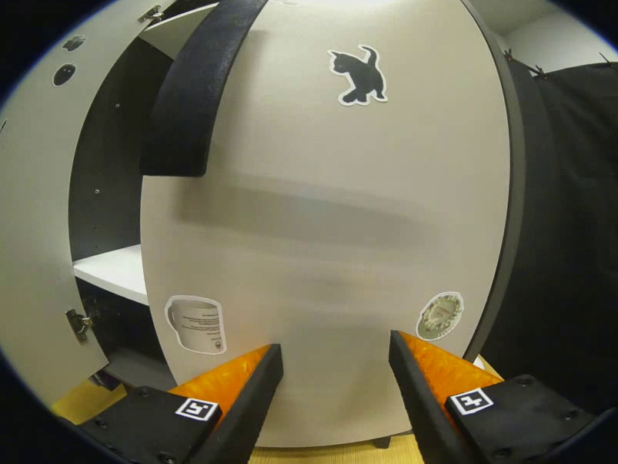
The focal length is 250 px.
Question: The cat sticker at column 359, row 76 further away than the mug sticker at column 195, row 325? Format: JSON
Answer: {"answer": false}

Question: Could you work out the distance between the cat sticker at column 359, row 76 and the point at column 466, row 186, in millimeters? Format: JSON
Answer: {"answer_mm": 101}

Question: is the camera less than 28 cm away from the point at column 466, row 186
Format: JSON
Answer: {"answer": true}

